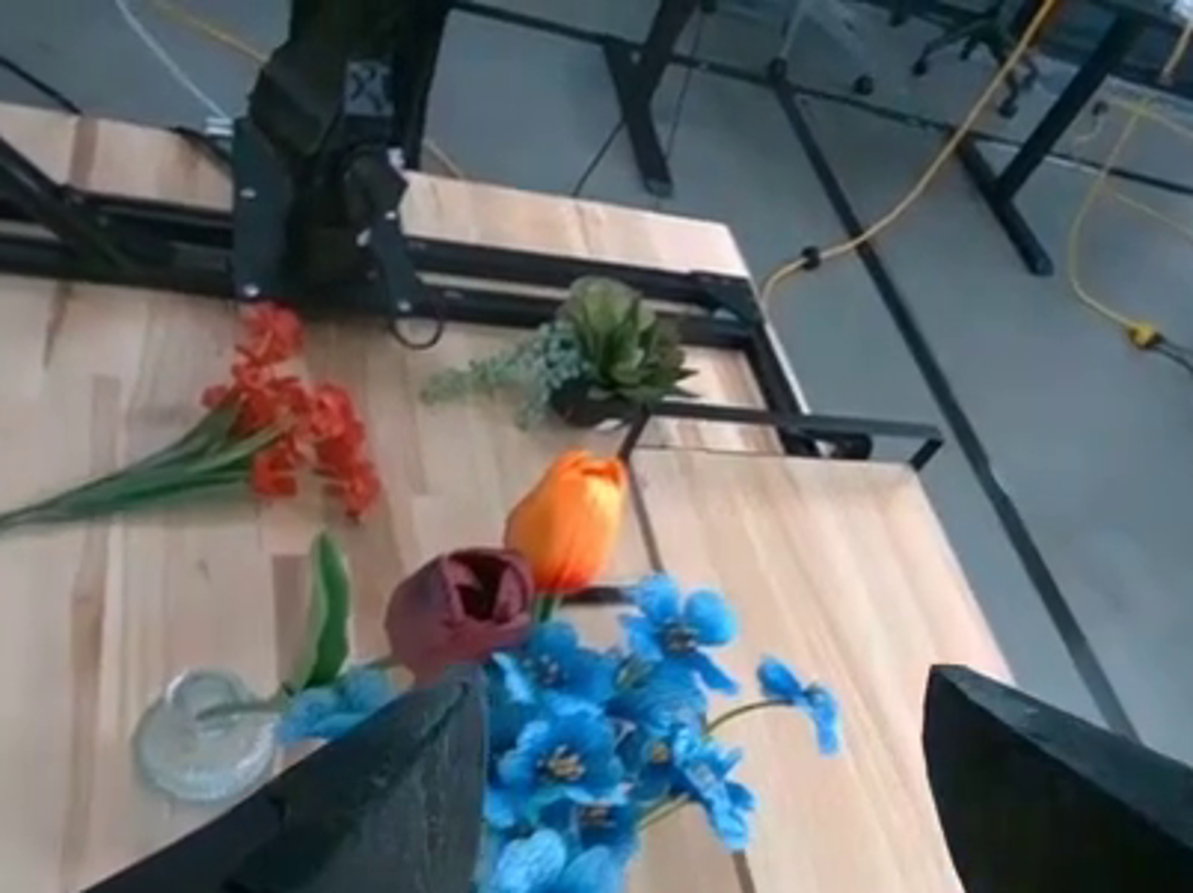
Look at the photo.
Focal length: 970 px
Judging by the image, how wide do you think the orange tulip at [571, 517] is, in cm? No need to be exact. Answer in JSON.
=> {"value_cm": 3}
